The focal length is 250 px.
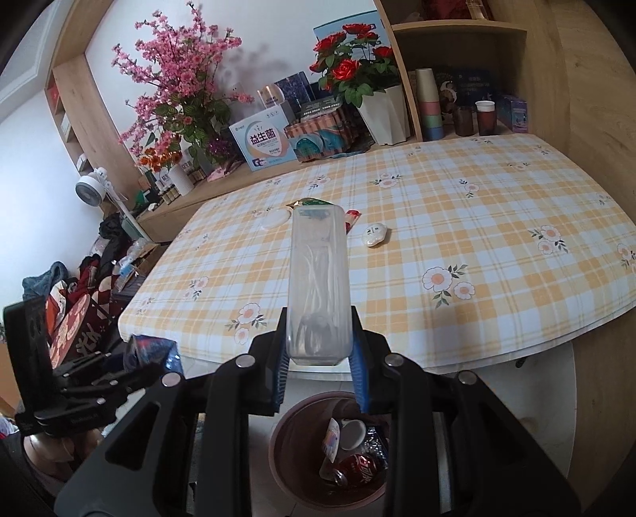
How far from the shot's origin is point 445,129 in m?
0.68

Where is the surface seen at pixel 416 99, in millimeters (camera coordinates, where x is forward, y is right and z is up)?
(577, 290, 461)

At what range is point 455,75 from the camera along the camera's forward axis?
60.5 cm

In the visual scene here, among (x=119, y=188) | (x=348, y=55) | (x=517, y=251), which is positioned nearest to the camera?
(x=517, y=251)

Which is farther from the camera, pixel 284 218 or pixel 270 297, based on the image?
pixel 284 218

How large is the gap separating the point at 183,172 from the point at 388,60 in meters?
1.25

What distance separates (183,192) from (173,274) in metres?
0.98

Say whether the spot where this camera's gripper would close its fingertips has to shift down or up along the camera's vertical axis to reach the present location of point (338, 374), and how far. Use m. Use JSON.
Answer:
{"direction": "down", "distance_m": 0.098}

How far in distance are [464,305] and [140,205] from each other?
84.67 inches

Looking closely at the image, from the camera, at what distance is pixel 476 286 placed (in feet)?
0.81

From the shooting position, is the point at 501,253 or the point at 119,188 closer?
the point at 501,253

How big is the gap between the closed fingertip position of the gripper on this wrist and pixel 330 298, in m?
0.03

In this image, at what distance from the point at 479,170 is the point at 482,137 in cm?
23.2

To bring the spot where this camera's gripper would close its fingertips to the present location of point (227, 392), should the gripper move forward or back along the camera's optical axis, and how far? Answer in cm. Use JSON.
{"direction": "back", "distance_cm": 6.9}

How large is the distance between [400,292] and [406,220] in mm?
147

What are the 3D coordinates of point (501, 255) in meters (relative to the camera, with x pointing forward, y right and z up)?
(0.261, 0.243, -0.001)

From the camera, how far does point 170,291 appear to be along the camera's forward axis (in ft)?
1.58

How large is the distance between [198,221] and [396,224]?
2.033ft

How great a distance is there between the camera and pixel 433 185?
1.399ft

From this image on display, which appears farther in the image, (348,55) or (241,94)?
(241,94)

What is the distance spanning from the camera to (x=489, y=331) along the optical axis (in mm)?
205

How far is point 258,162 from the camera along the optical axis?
3.222 feet

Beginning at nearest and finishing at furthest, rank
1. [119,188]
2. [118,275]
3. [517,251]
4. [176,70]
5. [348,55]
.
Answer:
1. [517,251]
2. [348,55]
3. [176,70]
4. [118,275]
5. [119,188]

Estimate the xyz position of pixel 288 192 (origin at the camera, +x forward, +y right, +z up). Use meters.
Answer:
(0.620, -0.078, 0.163)

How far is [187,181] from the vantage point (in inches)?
50.33

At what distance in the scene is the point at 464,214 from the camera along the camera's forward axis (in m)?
0.34

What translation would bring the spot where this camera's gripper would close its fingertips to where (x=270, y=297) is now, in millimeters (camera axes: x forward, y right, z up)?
(231, -73, -27)
